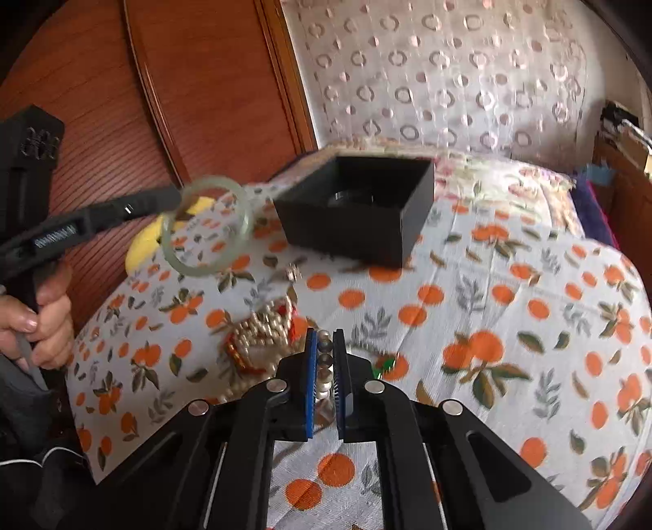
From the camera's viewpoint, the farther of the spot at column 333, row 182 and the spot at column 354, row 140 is the spot at column 354, row 140.
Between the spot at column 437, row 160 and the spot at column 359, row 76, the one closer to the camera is the spot at column 437, row 160.
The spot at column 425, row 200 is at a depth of 23 cm.
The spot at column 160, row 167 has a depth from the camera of 72 cm.
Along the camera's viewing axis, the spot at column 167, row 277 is 29 cm out.
